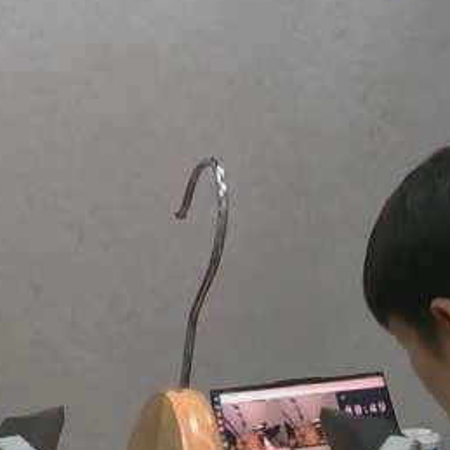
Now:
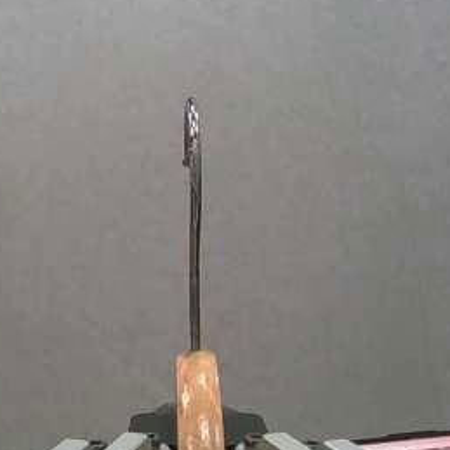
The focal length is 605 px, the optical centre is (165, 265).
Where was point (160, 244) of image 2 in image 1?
[65, 197]
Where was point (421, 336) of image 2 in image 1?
[310, 289]
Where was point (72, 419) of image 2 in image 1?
out of view
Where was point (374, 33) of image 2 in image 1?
out of view
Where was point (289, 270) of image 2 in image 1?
[190, 225]
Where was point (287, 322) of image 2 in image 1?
[187, 274]
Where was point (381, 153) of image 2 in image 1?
[281, 115]
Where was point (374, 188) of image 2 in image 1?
[273, 148]
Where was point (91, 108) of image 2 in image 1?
out of view
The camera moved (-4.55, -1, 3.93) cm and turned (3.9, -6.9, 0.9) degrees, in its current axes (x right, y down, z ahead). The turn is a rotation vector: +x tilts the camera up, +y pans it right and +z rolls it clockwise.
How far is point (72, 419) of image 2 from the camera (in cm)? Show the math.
In image 1: out of view, so can't triangulate
Depth by eye ≈ 116.2 cm
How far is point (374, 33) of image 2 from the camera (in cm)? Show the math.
In image 1: out of view, so can't triangulate
Depth by eye ≈ 131.4 cm
